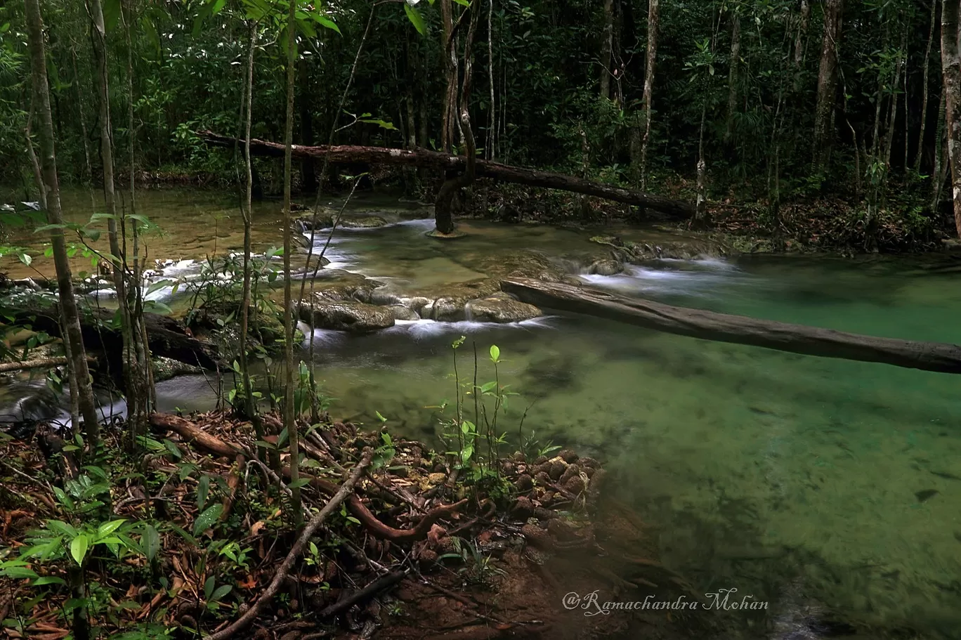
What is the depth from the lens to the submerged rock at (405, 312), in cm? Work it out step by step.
Edge pixels: (392, 313), (419, 315)
Real size parallel to the image plane ≈ 31.6 cm
Size in the image = √((419 − 392)² + (315 − 313)²) = 27 px
Focal length ≈ 640 px
Distance = focal length × real size ÷ size in the image = 640 × 31.6 ÷ 27 = 749.0 cm
